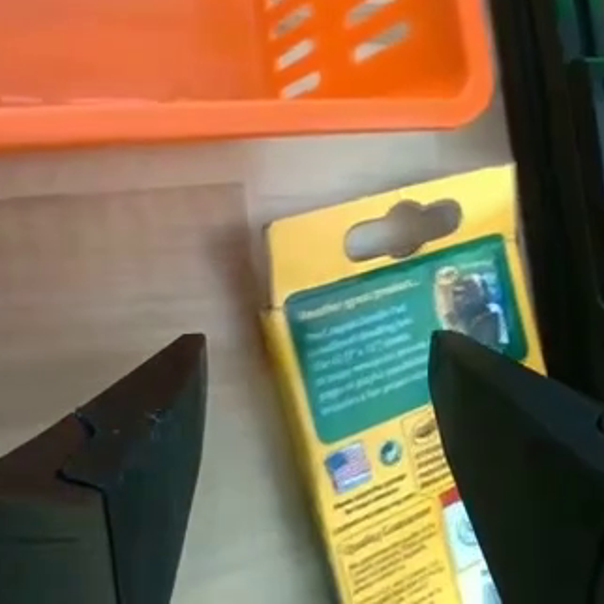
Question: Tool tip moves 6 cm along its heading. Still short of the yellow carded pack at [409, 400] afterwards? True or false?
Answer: False.

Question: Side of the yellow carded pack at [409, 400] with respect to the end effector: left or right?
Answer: right

